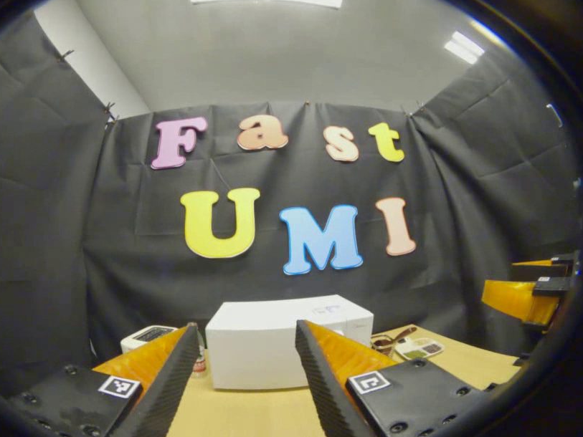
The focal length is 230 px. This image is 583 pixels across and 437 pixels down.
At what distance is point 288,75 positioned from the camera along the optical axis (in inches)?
79.82

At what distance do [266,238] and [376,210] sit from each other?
0.569 m

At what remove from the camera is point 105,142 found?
0.911 meters

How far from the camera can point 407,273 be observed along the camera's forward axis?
0.993 m

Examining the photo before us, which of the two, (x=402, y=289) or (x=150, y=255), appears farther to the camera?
(x=402, y=289)

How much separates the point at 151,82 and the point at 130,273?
8.356 feet

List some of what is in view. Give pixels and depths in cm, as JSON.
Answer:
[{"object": "microwave oven", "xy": [280, 339], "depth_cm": 49.0}]

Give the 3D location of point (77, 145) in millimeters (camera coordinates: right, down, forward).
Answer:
(-1042, -440, 714)

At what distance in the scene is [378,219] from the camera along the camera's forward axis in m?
1.079

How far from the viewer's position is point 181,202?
923 mm

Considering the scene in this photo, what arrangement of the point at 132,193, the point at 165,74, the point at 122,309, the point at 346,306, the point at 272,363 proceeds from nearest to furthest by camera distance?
the point at 272,363 < the point at 346,306 < the point at 122,309 < the point at 132,193 < the point at 165,74

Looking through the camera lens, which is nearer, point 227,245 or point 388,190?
point 227,245

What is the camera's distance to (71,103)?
617mm

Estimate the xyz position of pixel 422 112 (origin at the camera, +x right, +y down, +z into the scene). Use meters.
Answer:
(1.004, -0.845, 1.299)

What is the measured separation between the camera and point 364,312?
0.546 meters

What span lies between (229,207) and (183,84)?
2210mm

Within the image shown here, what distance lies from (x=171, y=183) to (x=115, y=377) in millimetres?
1039

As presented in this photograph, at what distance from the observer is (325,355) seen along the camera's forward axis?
0.330 ft
